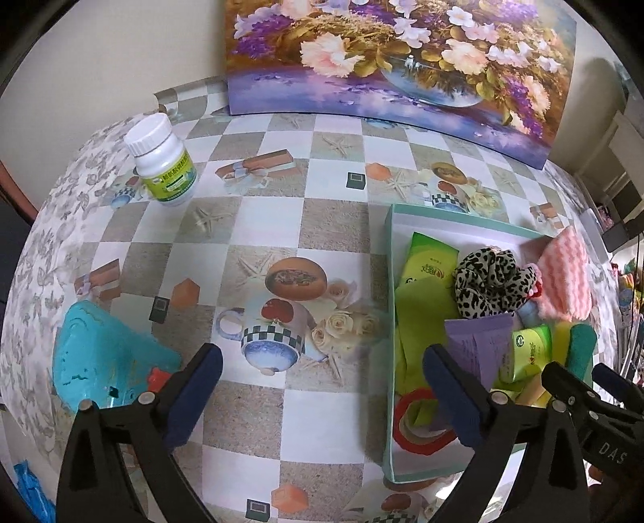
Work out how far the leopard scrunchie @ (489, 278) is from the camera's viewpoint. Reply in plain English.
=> In camera coordinates, the leopard scrunchie @ (489, 278) has a depth of 167mm.
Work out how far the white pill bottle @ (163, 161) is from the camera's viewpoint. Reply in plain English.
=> In camera coordinates, the white pill bottle @ (163, 161) has a depth of 183mm.
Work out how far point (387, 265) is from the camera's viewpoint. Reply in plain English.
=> In camera coordinates, point (387, 265) has a depth of 218mm.
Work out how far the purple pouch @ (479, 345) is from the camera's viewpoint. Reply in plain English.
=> In camera coordinates, the purple pouch @ (479, 345) has a depth of 136mm.
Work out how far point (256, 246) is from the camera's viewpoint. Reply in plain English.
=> In camera coordinates, point (256, 246) has a depth of 223mm.
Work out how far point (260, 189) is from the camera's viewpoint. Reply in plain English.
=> In camera coordinates, point (260, 189) has a depth of 250mm.
